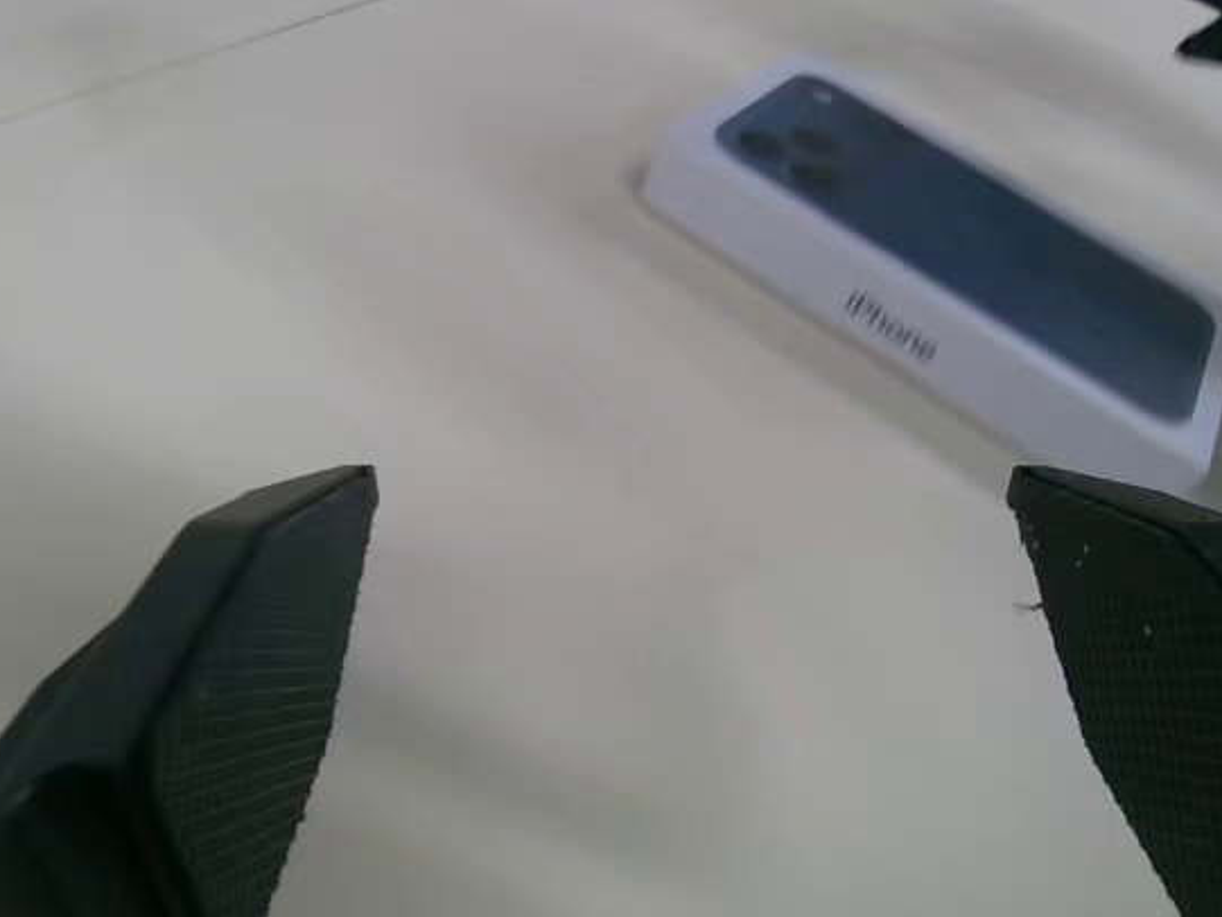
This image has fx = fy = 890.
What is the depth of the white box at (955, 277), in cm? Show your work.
Physical size ≈ 17.0 cm
Edges: (691, 117), (1216, 435)
Size in the image = √((1216 − 691)² + (435 − 117)²) = 614 px
Depth = focal length × physical size ÷ size in the image = 890 × 17.0 ÷ 614 = 24.6 cm
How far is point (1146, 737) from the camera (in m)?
0.075
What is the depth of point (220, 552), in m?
0.069
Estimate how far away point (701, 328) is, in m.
0.237
